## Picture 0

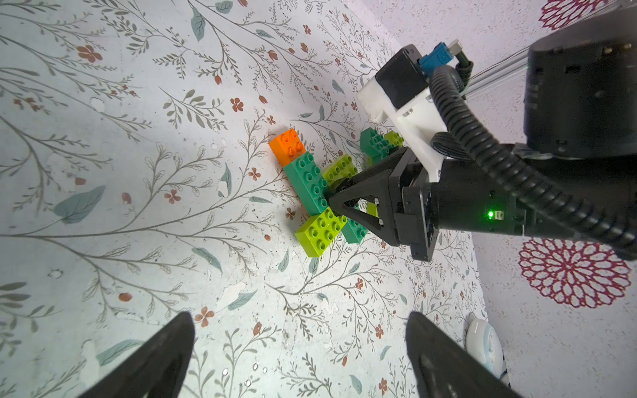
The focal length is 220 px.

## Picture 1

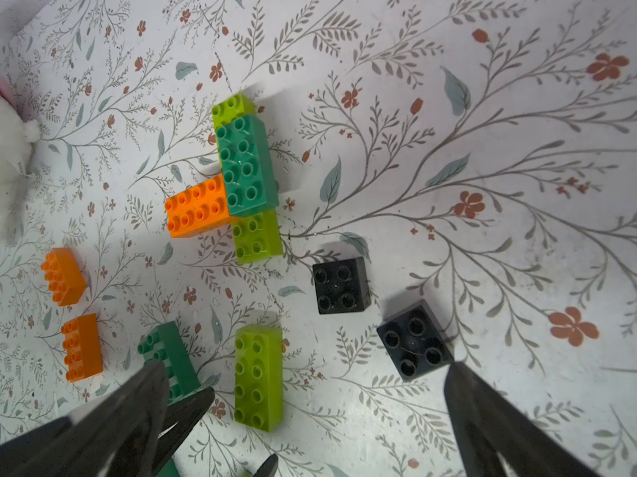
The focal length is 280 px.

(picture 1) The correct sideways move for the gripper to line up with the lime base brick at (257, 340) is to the left.
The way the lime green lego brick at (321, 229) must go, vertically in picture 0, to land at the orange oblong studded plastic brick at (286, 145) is up.
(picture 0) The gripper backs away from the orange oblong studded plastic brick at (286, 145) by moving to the right.
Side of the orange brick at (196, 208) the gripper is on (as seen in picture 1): right
